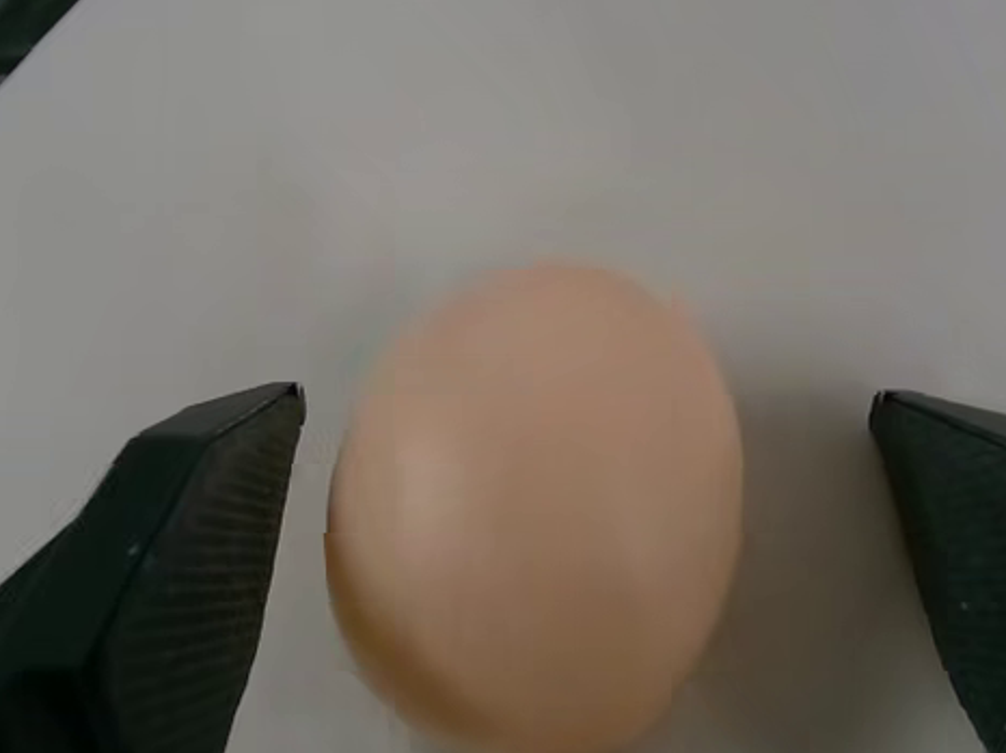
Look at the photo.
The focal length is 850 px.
Distance of the egg from the lens, in mm?
Answer:
76 millimetres
What's the actual width across the egg, in mm?
Answer:
42 millimetres
